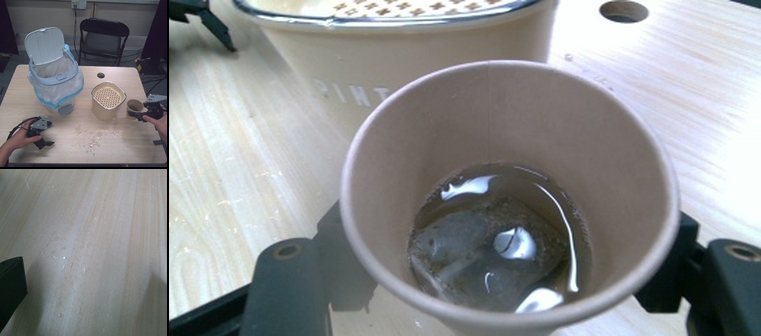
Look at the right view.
Prompt: How far is the cup @ 504,126 from me, looking through this camera? Measure in centimetres. Reply in plain English.
Response: The depth of the cup @ 504,126 is 10.7 cm.

Prompt: How far is point 485,83 from me, looking through this camera? Measure in centimetres. Reply in plain English.
Response: The depth of point 485,83 is 9.2 cm.

Prompt: How far is point 389,87 from me, looking through this camera? Measure in centimetres. Reply in plain English.
Response: The depth of point 389,87 is 12.3 cm.

